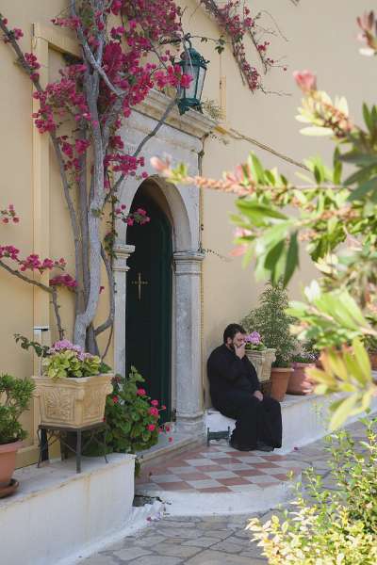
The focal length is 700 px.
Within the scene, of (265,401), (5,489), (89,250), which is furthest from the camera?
(265,401)

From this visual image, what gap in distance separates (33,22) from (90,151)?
101cm

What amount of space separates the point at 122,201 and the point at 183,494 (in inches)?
93.8

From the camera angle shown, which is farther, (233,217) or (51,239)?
(51,239)

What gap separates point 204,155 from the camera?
7305mm

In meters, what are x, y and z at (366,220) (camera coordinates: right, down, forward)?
(0.38, -0.13, 1.50)

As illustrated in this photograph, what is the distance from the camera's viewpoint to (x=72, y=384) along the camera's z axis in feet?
14.4

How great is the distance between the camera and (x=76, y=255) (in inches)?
208

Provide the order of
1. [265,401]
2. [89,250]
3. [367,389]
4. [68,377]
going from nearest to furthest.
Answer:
[367,389] → [68,377] → [89,250] → [265,401]

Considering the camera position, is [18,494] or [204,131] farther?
[204,131]

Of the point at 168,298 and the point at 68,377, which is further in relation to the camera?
the point at 168,298

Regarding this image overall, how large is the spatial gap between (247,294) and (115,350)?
282 cm

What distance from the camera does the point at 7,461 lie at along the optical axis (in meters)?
3.75

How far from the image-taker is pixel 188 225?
694 centimetres

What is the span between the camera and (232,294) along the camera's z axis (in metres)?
7.85

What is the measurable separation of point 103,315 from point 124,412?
96cm

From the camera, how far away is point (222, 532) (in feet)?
15.2

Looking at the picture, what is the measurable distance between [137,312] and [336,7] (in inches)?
259

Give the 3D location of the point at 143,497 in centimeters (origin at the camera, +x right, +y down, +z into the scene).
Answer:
(-32, 155, 507)

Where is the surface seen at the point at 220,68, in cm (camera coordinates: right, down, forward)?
(34, -233, 765)

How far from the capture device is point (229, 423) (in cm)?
693

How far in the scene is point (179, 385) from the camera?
272 inches

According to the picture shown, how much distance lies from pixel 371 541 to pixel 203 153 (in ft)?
17.3
